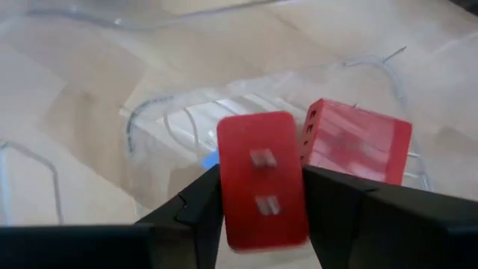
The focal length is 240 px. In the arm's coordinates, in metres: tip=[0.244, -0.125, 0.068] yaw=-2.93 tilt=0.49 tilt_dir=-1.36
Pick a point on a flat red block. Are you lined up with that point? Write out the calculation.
Flat red block: pixel (261, 179)
Going straight down, the gripper lands at: (261, 174)
Gap right in the picture ≈ -0.003 m
Gap up in the picture ≈ 0.000 m
Picture right, in the arm's axes = (cos(yaw), sin(yaw)) = (cos(-2.93), sin(-2.93)) = (-0.978, -0.210)
Picture up, in the arm's axes = (-sin(yaw), cos(yaw)) = (0.210, -0.978)
Move = gap right * picture right + gap up * picture up = -0.003 * (-0.978, -0.210) + 0.000 * (0.210, -0.978) = (0.003, 0.001) m
New position = tip + move = (0.244, -0.125) + (0.003, 0.001) = (0.247, -0.124) m
Distance to move = sqrt(0.003^2 + 0.001^2) = 0.003 m
Lined up (within 0.02 m)? 0.003 < 0.02, so yes
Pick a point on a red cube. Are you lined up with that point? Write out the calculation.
Red cube: pixel (358, 142)
Going straight down, the gripper lands at: (261, 174)
Gap right in the picture ≈ 0.056 m
Gap up in the picture ≈ 0.017 m
Picture right, in the arm's axes = (cos(yaw), sin(yaw)) = (cos(-2.93), sin(-2.93)) = (-0.978, -0.210)
Picture up, in the arm's axes = (-sin(yaw), cos(yaw)) = (0.210, -0.978)
Move = gap right * picture right + gap up * picture up = 0.056 * (-0.978, -0.210) + 0.017 * (0.210, -0.978) = (-0.051, -0.028) m
New position = tip + move = (0.244, -0.125) + (-0.051, -0.028) = (0.193, -0.153) m
Distance to move = sqrt((-0.051)^2 + (-0.028)^2) = 0.058 m
Lined up (within 0.02 m)? 0.058 >= 0.02, so no
